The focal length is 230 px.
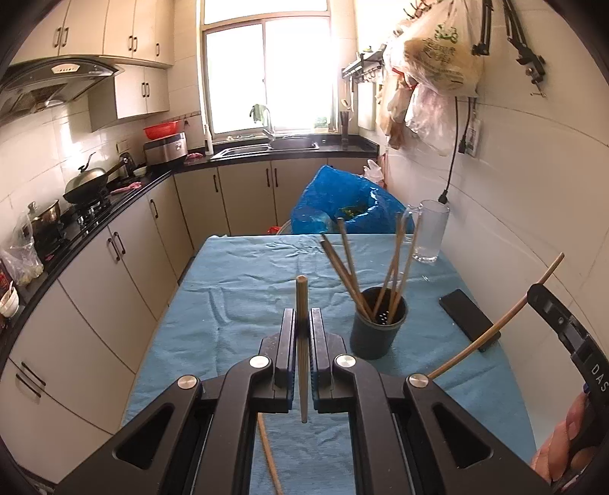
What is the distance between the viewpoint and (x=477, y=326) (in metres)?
0.368

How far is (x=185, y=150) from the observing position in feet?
4.754

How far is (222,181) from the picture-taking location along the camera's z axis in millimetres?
1487

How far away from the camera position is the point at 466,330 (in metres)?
0.367

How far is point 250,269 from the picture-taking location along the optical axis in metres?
0.563

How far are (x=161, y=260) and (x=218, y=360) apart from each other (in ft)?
4.063

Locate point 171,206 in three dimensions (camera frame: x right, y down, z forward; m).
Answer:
(-0.922, -0.345, 1.446)

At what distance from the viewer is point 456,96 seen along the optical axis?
490 mm

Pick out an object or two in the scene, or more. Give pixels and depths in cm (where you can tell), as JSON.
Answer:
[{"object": "blue cloth", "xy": [244, 305], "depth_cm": 46.5}, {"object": "dark round utensil holder", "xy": [378, 324]}, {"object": "clear glass mug", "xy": [430, 232]}, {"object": "dark phone", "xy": [468, 320], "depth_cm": 38.6}]

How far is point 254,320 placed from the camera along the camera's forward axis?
435 millimetres

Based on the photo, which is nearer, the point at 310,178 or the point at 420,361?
the point at 420,361

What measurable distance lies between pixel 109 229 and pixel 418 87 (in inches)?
54.37

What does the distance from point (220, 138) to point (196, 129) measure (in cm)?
25.1

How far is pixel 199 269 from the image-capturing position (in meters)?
0.563

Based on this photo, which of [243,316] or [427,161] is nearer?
[243,316]

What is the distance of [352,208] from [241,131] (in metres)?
1.506

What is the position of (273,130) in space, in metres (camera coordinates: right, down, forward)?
(-0.250, -1.087, 1.837)
